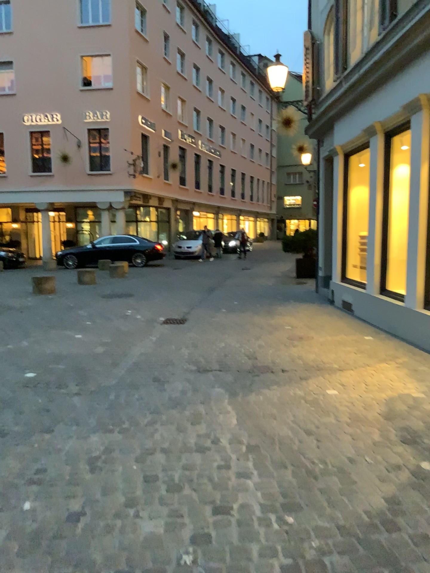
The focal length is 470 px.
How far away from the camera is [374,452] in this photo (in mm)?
2740

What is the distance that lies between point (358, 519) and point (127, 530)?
102 centimetres

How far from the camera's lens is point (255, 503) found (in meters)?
2.25

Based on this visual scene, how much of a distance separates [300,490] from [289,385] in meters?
1.66

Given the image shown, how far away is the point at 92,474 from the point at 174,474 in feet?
1.48

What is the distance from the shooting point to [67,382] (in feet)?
13.9

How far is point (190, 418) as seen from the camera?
131 inches

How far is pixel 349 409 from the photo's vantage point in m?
3.40

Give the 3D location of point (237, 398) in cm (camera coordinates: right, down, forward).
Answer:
(18, 92, 370)

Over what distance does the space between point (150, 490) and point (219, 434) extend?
74cm

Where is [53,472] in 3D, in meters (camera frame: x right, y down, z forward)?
(-0.88, 1.05, 2.61)

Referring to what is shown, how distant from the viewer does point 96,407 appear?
3.62 meters

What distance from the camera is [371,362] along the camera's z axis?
4605 mm

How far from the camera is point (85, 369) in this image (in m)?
4.64

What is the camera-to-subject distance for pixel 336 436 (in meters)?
2.96

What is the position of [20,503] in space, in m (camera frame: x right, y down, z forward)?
(-0.94, 1.08, 2.29)
